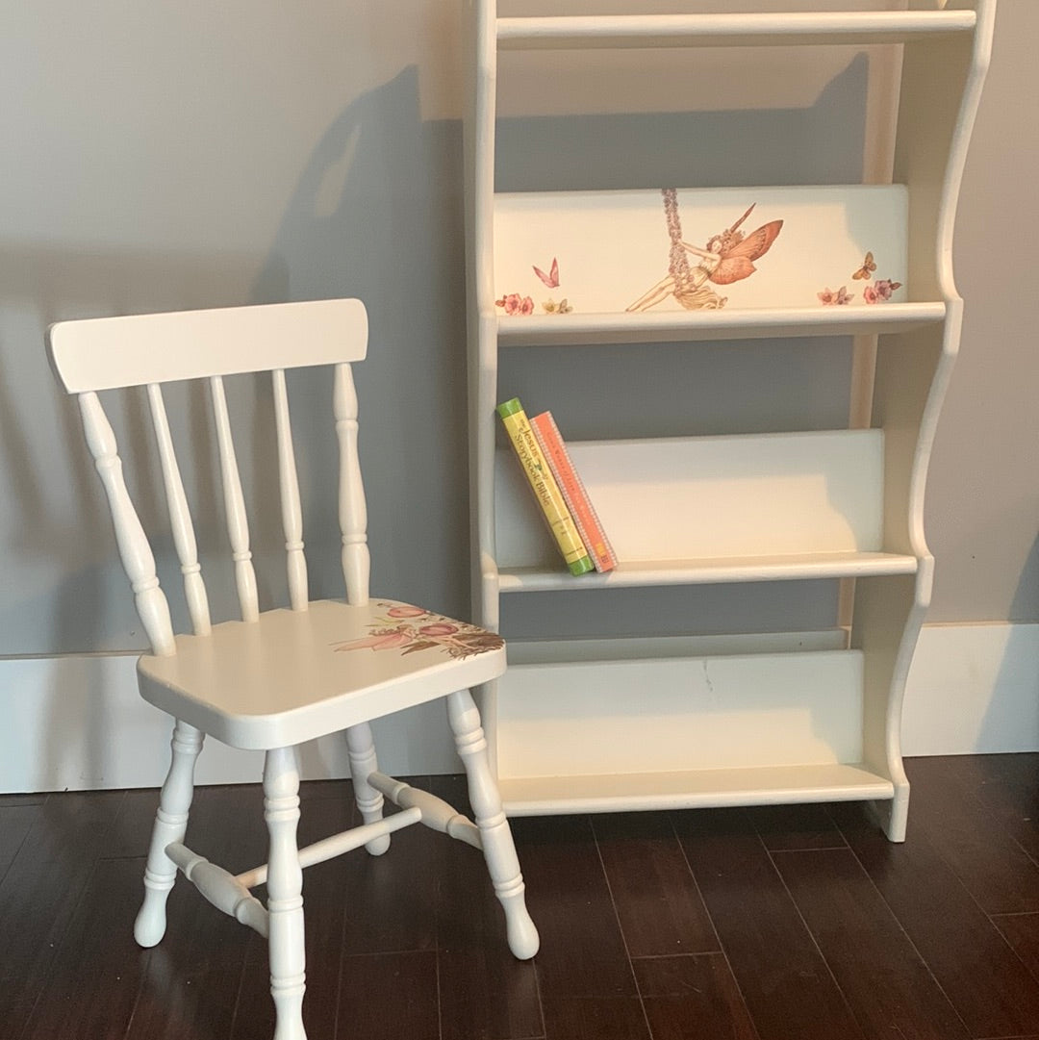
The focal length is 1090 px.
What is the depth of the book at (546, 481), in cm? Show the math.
Edge pixels: (506, 401), (584, 575)
Real size ≈ 24.6 cm
Size in pixels = √((584 − 506)² + (575 − 401)²) = 191 px
Depth = focal length × real size ÷ size in pixels = 1090 × 24.6 ÷ 191 = 140.4 cm
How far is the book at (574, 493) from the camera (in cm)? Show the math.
Edge pixels: (539, 414), (609, 572)
Real size ≈ 22.6 cm
Size in pixels = √((609 − 539)² + (572 − 414)²) = 173 px
Depth = focal length × real size ÷ size in pixels = 1090 × 22.6 ÷ 173 = 142.4 cm
